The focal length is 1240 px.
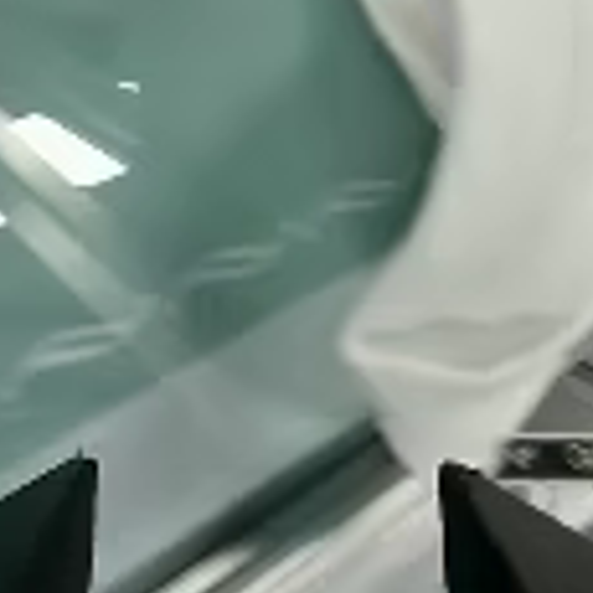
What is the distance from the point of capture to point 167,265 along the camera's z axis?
24.1 centimetres

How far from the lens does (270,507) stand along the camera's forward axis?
0.990 ft

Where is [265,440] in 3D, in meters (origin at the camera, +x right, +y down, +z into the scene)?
(-0.007, 0.034, 0.287)

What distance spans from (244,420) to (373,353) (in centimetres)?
3.5

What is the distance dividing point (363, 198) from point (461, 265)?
0.035m

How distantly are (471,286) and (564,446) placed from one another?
0.238 ft

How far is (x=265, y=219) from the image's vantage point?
254 mm

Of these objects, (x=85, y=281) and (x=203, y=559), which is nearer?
(x=85, y=281)

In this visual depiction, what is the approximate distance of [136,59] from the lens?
21.6cm

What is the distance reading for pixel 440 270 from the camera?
11.47 inches

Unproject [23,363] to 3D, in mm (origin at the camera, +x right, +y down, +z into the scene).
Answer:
(-50, 12, 226)

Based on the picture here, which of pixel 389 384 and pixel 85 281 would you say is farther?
pixel 389 384

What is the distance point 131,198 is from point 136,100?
0.019 meters

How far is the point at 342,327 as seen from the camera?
11.36 inches

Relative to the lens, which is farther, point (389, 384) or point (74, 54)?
point (389, 384)

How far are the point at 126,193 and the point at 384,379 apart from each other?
0.310 feet

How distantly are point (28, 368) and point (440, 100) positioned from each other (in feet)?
0.349

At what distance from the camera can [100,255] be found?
0.228 m

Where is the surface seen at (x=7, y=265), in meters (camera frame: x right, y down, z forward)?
(-0.050, -0.005, 0.214)

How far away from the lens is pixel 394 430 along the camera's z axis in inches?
12.17

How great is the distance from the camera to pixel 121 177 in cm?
22.3
